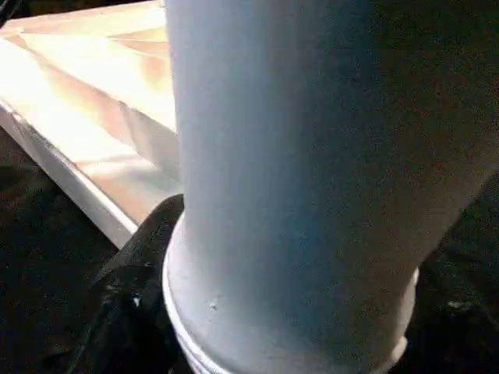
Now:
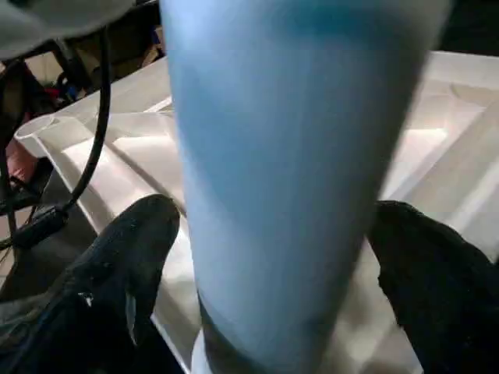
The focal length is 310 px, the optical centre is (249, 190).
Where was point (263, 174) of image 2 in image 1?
out of view
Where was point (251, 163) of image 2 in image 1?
out of view
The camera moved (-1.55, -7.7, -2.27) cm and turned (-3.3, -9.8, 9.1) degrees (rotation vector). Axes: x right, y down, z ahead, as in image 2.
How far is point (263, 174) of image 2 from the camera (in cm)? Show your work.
Same point in image 1: out of view, so can't triangulate
Depth by eye ~ 5.1 cm
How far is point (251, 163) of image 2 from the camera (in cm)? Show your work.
Same point in image 1: out of view, so can't triangulate
Depth by eye ~ 5.0 cm
